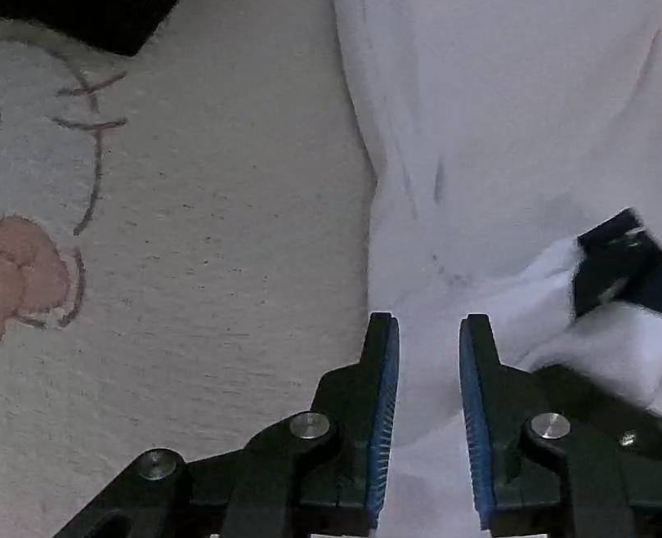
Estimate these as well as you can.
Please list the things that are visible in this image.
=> The image shows a pale surface with a printed drawing, a white cloth, black objects at the upper left and at the right, and a black gripper with blue inner pads.
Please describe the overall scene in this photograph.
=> A black gripper with two jaws reaches in from the bottom of the view towards a rumpled white cloth. The cloth lies over a pale surface that bears a cartoon-like drawing on the left. A dark object is in contact with the cloth on the right, and another dark object appears in the upper left corner.
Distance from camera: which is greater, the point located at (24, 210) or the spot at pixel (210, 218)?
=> The more distant is the spot at pixel (210, 218).
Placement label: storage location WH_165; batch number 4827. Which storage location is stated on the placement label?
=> WH_165
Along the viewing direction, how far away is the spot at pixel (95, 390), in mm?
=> Its depth is about 165 millimetres.
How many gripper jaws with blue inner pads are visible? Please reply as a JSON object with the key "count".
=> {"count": 2}
